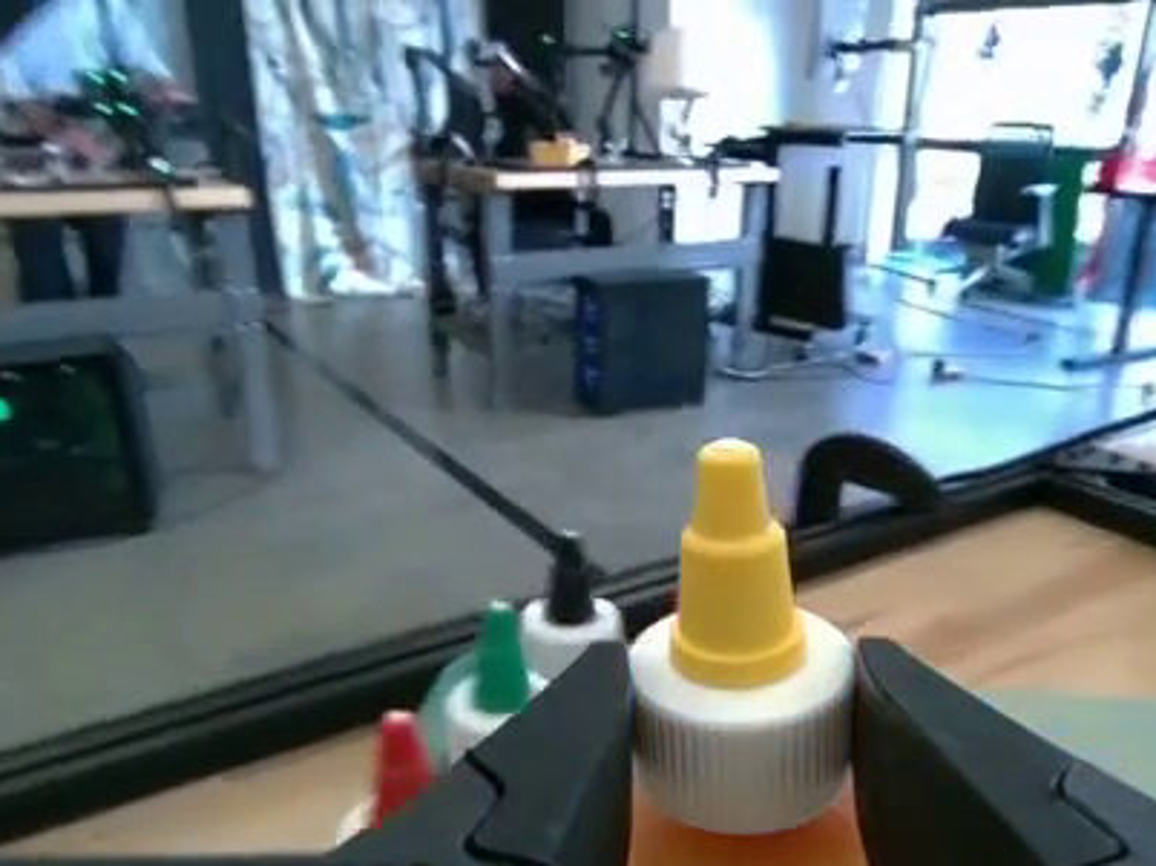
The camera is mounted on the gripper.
The true width of the yellow cap at (737, 637) is 11 millimetres.
The real-world length of the yellow cap at (737, 637) comes to approximately 26 millimetres.
